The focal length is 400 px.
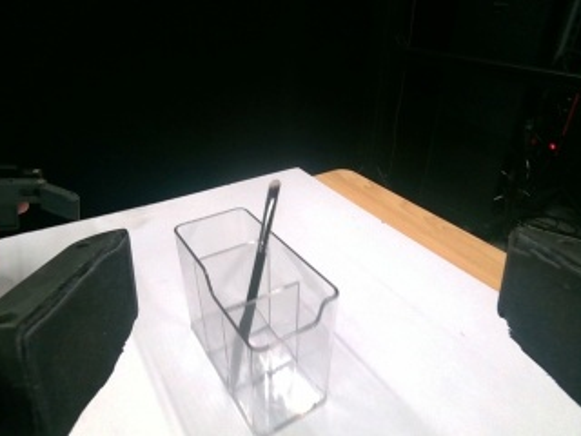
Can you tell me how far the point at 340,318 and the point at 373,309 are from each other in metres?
0.03

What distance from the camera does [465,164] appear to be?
1.52 meters

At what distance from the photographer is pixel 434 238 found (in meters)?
0.51

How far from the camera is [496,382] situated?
30.4 centimetres

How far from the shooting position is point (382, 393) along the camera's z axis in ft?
0.97

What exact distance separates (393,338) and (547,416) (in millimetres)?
117

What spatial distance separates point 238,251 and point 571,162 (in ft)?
6.46

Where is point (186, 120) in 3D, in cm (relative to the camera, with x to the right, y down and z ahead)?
(-27.2, -25.3, 102.2)

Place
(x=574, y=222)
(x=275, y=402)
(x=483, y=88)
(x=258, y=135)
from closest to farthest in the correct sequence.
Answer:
(x=275, y=402) < (x=258, y=135) < (x=483, y=88) < (x=574, y=222)

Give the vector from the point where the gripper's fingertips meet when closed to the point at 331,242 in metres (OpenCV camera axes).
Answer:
(0.042, 0.023, 0.357)

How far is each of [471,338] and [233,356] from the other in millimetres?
213

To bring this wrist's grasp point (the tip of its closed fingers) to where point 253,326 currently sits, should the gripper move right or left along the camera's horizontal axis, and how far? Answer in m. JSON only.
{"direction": "left", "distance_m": 0.030}

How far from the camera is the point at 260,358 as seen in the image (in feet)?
0.73

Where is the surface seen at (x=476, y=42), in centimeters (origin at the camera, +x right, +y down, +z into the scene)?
(60.2, -56.8, 128.2)

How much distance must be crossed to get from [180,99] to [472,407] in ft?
3.03

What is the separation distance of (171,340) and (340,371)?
0.14m

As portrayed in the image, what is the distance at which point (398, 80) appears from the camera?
1.44m

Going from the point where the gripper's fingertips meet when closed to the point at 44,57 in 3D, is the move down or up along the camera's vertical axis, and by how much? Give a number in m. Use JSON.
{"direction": "up", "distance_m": 0.325}

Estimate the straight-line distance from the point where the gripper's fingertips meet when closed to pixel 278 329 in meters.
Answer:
0.16

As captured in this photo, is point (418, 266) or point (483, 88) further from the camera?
point (483, 88)

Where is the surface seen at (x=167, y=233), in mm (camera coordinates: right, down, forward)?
(-150, 19, 479)

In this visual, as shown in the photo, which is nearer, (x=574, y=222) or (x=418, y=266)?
(x=418, y=266)

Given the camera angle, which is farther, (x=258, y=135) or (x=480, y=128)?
(x=480, y=128)

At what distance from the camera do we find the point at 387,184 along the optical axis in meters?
1.65

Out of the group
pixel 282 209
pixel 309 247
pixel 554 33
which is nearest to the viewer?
pixel 309 247

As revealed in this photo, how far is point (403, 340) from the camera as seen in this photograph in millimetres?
339

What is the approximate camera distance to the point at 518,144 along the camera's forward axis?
160.9cm
